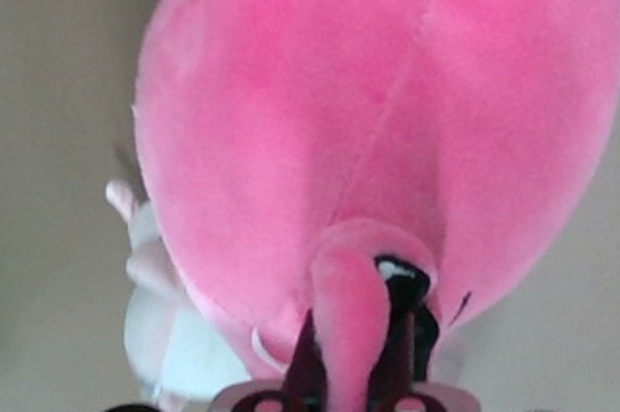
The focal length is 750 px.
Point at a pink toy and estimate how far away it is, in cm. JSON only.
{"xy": [384, 55], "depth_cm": 16.8}
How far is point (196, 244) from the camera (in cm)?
17.9
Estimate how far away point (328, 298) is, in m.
0.136
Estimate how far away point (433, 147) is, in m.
0.164
